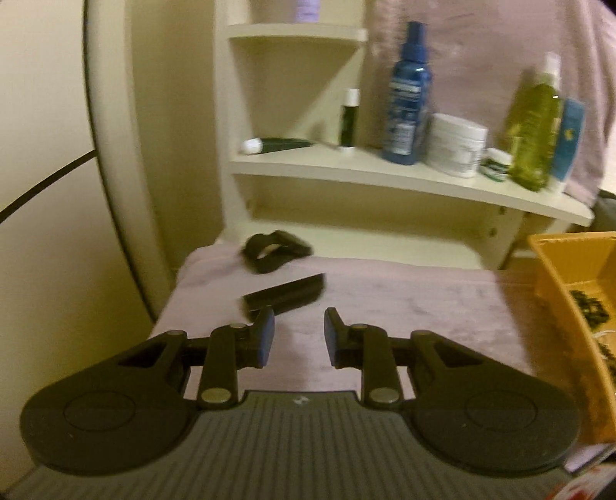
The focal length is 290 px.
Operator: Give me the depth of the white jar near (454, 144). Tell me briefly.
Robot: Maybe 24.5 cm.
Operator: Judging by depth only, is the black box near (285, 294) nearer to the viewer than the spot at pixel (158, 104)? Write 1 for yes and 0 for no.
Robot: 1
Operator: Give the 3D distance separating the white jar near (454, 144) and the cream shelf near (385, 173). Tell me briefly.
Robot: Roughly 8.3 cm.
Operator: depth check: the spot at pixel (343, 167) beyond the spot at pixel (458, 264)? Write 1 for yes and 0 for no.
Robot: 0
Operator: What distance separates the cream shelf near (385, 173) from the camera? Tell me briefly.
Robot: Its depth is about 24.9 cm.
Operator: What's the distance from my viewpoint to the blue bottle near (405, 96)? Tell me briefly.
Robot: 23.3 cm, roughly.
